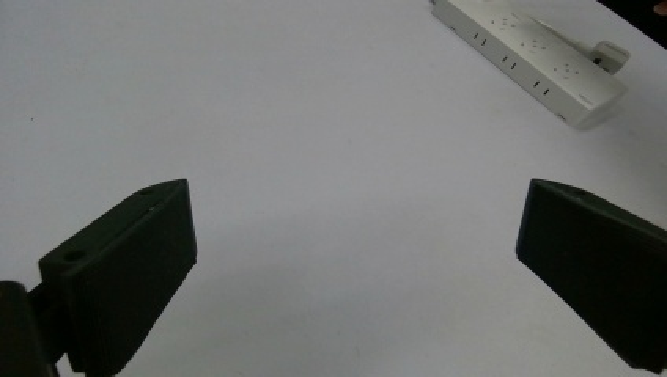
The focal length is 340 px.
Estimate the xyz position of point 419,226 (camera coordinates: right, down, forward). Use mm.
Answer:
(57, 26, 230)

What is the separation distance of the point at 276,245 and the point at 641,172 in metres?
0.345

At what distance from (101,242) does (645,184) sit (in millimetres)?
407

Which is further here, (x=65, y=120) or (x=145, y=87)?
(x=145, y=87)

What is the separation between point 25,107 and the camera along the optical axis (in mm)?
220

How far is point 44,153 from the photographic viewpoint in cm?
20.4

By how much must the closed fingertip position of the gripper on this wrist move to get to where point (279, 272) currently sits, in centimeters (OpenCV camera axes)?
(-4.0, 4.5, 8.0)

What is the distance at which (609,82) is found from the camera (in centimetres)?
35.3

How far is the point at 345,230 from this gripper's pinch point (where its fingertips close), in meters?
0.108

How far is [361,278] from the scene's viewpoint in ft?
0.655

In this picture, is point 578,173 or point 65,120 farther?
point 578,173

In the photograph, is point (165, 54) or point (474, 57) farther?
point (474, 57)

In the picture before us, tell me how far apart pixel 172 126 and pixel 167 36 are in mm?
108

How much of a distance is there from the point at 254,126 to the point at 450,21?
0.288 meters

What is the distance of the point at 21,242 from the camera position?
0.173m

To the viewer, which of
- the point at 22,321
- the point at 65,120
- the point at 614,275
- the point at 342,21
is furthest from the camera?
the point at 342,21

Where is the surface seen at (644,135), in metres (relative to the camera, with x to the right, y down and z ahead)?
(0.324, -0.055, 0.354)

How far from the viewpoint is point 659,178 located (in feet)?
1.038

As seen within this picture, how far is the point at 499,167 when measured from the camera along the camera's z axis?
0.280 m

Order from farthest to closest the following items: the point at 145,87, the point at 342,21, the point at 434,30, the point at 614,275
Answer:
1. the point at 434,30
2. the point at 342,21
3. the point at 145,87
4. the point at 614,275

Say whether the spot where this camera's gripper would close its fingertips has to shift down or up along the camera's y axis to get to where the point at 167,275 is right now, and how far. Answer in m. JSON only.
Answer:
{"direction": "down", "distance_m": 0.018}

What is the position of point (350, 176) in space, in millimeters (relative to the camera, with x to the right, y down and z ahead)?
(11, -9, 242)

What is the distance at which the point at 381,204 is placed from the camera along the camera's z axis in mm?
233

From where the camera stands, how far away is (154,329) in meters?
0.163

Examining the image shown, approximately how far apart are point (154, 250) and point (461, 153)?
0.256 meters

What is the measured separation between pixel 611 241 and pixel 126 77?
0.969 ft

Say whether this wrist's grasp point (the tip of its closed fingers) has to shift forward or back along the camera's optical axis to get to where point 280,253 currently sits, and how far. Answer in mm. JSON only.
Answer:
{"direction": "forward", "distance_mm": 87}
